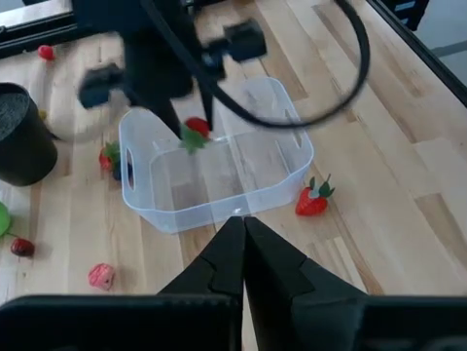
remaining gripper advance to the strawberry near <315, 195>? around 230mm
What planar move lines the claw up with the small red fruit near <23, 248>, no forward motion? left by 238mm, down by 144mm
gripper has to go right for the black pot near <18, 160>? (Y/N) N
Where along the depth axis is the black pot, counting from the camera? around 385mm
Which way should I jog the tool to line it up with the strawberry near <315, 195>, left or right? right
Along the gripper's forward direction, how far do the fingertips have left to the small red fruit near <23, 248>? around 217mm
